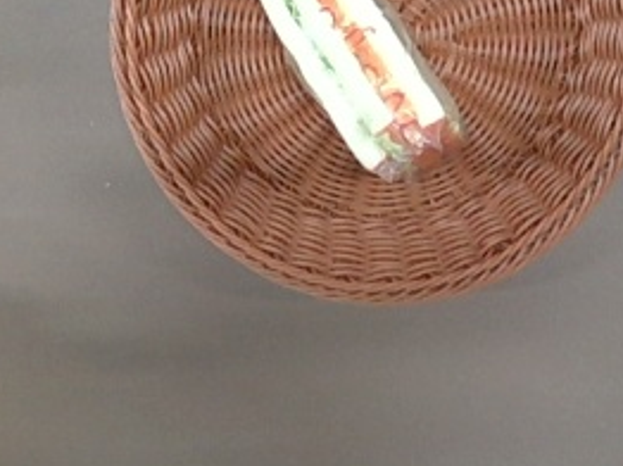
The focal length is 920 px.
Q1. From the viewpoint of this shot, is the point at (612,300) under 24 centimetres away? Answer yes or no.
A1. No.

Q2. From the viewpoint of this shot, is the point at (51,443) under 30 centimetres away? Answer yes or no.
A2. No.

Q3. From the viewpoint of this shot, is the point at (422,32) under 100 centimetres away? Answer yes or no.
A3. Yes.

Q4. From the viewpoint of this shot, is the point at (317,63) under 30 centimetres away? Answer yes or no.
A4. No.

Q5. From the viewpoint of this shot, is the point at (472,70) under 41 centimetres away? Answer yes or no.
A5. No.

